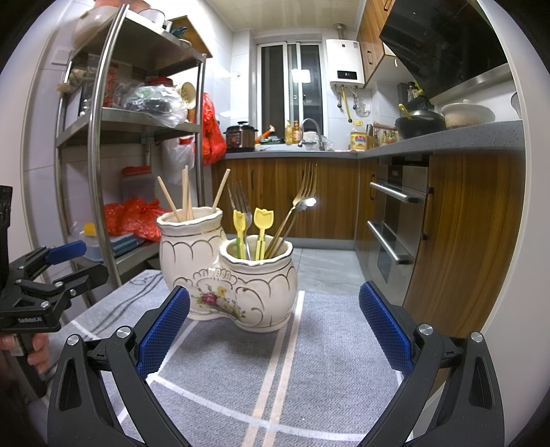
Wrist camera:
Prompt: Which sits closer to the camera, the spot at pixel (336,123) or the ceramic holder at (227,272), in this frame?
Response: It looks like the ceramic holder at (227,272) is nearer.

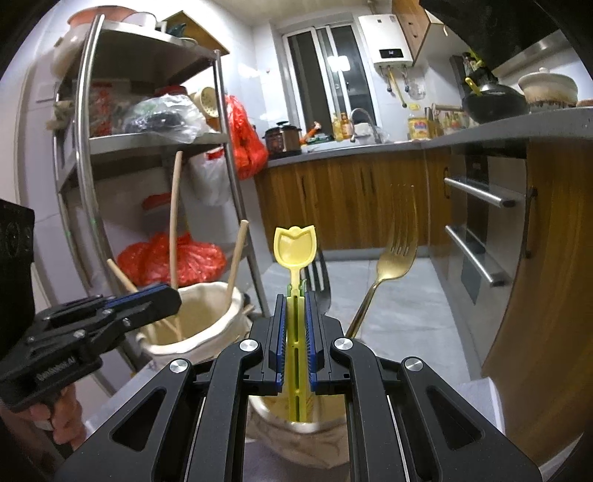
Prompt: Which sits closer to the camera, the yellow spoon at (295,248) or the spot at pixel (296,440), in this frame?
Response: It looks like the spot at pixel (296,440) is nearer.

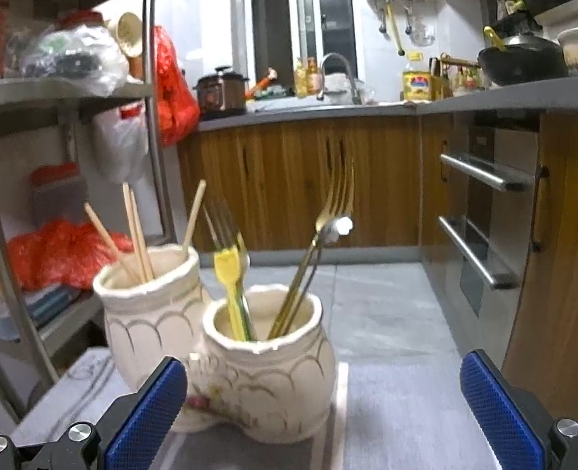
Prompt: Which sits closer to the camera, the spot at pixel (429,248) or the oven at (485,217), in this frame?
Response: It looks like the oven at (485,217) is nearer.

